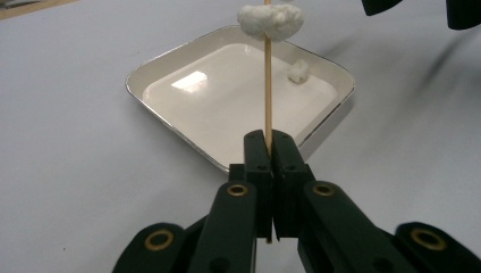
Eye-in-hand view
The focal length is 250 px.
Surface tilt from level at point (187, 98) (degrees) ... 1
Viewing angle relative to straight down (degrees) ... 42
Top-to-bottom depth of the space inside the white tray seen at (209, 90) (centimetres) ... 1.6
